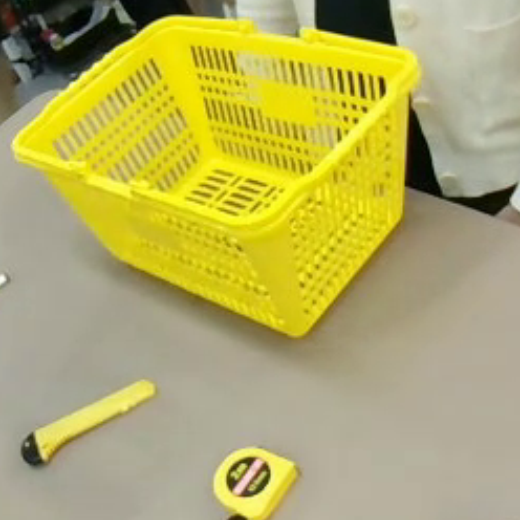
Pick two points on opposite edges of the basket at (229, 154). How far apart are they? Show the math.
Physical span: about 27.4 cm
Edges: (164, 277), (273, 36)
Span in the image = sqrt((273 - 164)^2 + (277 - 36)^2) = 265 px
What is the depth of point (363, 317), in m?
0.713
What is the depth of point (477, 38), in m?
0.700
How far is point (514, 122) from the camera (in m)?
0.785
